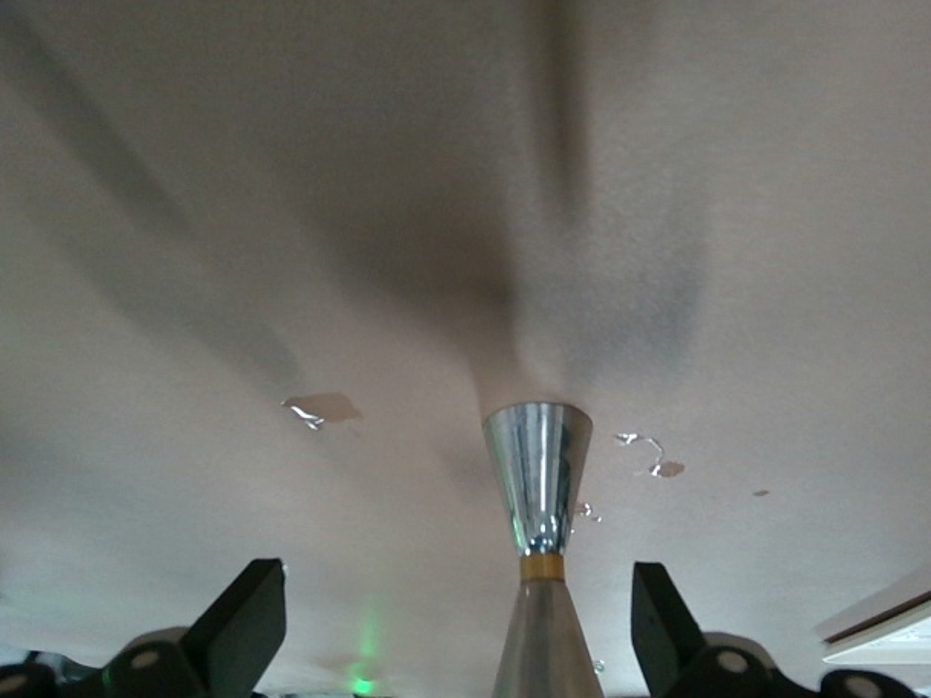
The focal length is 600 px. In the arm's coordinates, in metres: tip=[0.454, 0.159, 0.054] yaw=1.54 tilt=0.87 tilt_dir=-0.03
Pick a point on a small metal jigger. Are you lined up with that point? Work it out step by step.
Small metal jigger: pixel (545, 688)
Where the gripper would land if lowered vertically: (463, 394)
Error right in the image ≈ 0.024 m
Error up in the image ≈ -0.014 m
Image right, in the arm's axes = (cos(yaw), sin(yaw)) = (cos(1.54), sin(1.54)) = (0.031, 1.000)
Image up, in the arm's axes = (-sin(yaw), cos(yaw)) = (-1.000, 0.031)
Move = error right · image right + error up · image up = 0.024 · (0.031, 1.000) + (-0.014) · (-1.000, 0.031) = (0.015, 0.024) m
New position = tip + move = (0.454, 0.159) + (0.015, 0.024) = (0.469, 0.183) m
Distance to move = √(0.015² + 0.024²) = 0.028 m
Lined up (within 0.02 m)? 0.028 ≥ 0.02, so no
